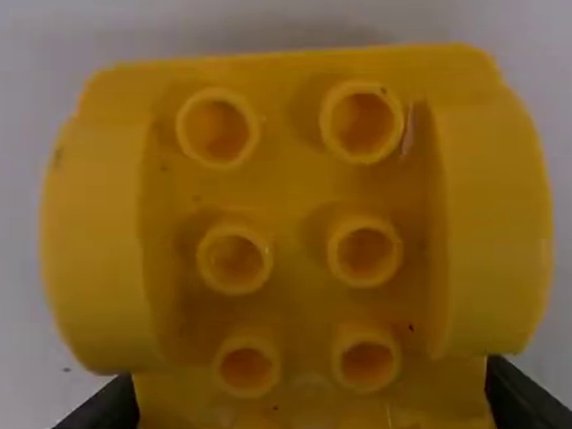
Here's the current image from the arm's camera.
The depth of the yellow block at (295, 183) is 63 mm.
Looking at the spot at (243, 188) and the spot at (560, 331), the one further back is the spot at (560, 331).
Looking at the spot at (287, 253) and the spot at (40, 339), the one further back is the spot at (40, 339).
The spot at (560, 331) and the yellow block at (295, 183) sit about 61 mm from each other.
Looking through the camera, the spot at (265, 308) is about 68 mm away.
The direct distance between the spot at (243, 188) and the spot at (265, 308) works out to 17 mm.
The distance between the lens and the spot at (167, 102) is 61 mm.
